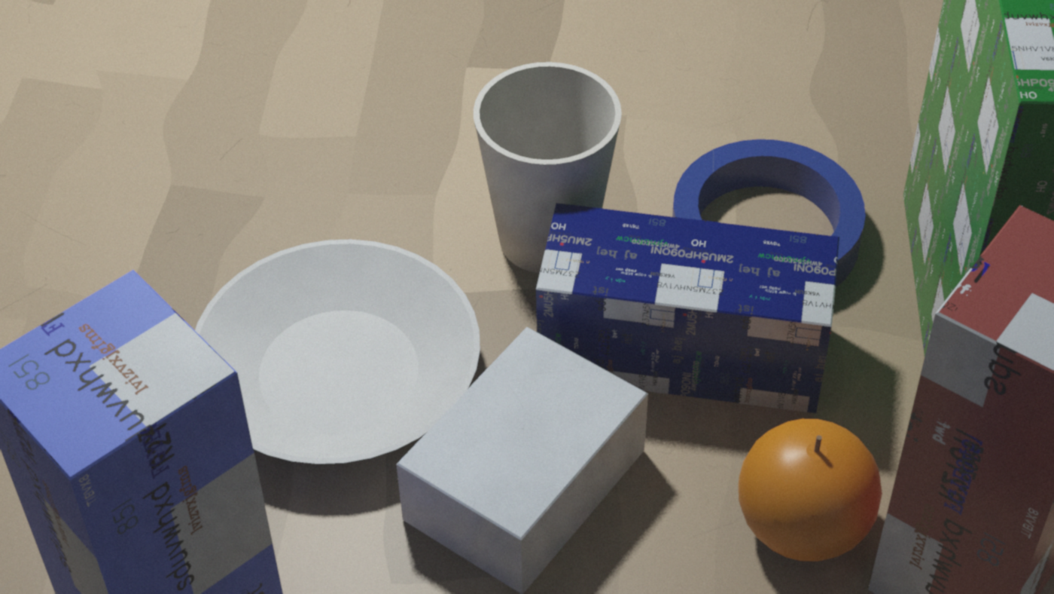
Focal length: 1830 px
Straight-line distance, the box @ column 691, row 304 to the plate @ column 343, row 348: 188 mm.
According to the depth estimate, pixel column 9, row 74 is 1091 mm from the camera.
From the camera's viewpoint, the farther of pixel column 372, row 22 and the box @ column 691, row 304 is pixel column 372, row 22.
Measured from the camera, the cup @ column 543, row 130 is 979 mm away.
